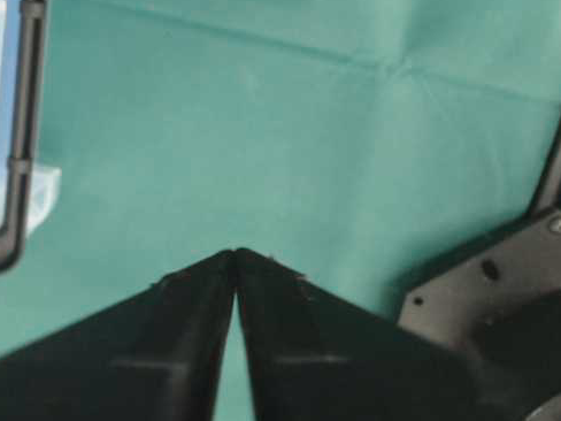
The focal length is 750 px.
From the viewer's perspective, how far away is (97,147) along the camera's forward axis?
1.291ft

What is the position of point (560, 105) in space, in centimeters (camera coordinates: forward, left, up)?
(38.7, -14.1, 5.3)

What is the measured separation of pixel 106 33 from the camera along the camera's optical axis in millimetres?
376

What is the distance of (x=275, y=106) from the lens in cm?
38.7

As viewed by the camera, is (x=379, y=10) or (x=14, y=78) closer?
(x=14, y=78)

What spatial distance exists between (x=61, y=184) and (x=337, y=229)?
15.1cm

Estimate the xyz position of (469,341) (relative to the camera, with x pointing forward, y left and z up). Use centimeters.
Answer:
(10.2, -2.6, -1.8)

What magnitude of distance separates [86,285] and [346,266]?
11.40 inches

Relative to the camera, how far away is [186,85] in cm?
38.4

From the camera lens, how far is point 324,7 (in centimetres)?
37.3

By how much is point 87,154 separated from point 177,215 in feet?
0.189

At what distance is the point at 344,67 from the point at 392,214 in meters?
0.083

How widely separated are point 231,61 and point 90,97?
76 millimetres

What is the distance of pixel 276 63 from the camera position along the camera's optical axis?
15.00 inches

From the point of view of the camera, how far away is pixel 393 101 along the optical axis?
387 millimetres

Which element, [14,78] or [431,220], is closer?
[14,78]

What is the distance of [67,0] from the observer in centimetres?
37.1

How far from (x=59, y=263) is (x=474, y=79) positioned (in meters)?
0.243

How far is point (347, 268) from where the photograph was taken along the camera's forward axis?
41.5cm

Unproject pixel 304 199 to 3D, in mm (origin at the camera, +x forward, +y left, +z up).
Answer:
(403, -13, 6)
